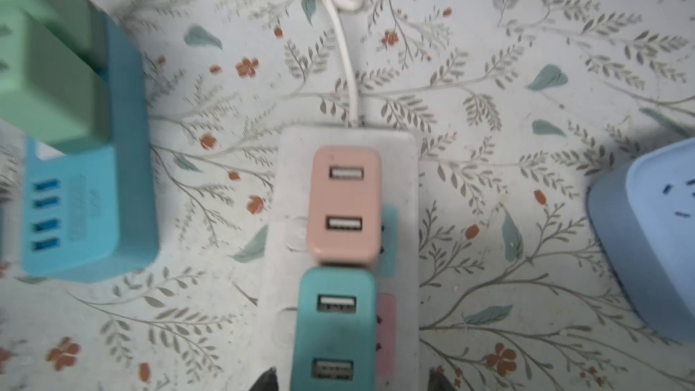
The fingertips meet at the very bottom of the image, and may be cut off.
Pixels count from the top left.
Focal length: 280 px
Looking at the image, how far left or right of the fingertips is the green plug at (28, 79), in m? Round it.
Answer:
About 0.13 meters to the left, I think.
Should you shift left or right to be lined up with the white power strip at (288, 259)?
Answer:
Left for the white power strip at (288, 259).
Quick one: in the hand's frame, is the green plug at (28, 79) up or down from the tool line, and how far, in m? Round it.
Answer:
Move 0.09 meters up.
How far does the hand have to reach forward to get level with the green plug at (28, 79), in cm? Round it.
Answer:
Something like 7 centimeters.
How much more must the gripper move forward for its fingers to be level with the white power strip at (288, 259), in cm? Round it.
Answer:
Estimated 6 centimeters.
